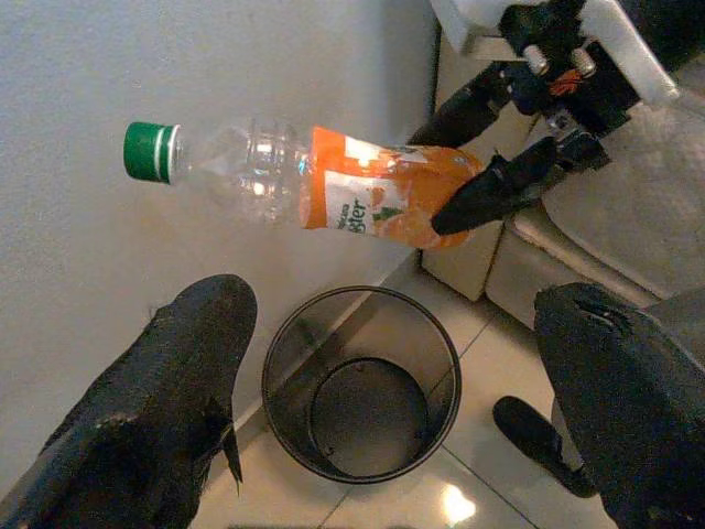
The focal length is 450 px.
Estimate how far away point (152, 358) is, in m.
0.07
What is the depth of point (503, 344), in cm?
82.0
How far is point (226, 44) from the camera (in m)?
0.33
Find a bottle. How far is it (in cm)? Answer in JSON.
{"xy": [326, 179], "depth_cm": 22.5}
